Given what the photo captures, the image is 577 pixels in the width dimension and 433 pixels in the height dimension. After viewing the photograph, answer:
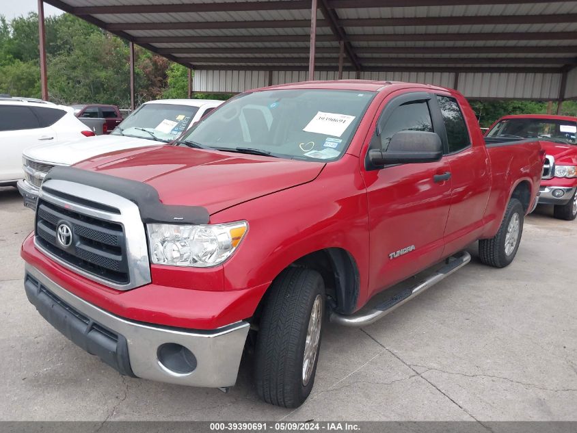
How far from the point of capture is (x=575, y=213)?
877cm

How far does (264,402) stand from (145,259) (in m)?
1.11

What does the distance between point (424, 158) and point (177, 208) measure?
1650 millimetres

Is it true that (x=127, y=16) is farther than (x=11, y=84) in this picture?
No

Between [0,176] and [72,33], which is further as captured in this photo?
[72,33]

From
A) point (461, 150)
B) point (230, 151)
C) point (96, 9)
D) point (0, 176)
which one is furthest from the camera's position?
point (96, 9)

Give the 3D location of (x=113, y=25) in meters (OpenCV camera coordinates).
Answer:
(-5.41, -5.89, 15.14)

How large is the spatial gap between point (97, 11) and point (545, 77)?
51.7ft

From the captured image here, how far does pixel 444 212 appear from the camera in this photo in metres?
3.82

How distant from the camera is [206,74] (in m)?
22.4

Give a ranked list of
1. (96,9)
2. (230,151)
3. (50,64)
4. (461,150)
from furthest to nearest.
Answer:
(50,64)
(96,9)
(461,150)
(230,151)

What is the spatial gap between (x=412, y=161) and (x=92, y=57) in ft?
150

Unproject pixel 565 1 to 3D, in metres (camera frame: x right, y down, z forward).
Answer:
(5.96, -4.62, 10.56)

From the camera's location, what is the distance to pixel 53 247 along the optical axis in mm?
2743

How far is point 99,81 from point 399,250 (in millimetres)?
45040

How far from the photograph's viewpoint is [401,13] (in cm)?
1236

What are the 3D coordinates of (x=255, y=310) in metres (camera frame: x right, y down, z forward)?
(-0.16, 0.46, 2.40)

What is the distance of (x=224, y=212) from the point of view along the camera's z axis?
2262 mm

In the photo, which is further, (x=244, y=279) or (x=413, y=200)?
(x=413, y=200)

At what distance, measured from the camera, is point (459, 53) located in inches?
625

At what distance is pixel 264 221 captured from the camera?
2346mm

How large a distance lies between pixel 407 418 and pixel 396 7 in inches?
437

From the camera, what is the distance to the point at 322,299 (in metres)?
2.84
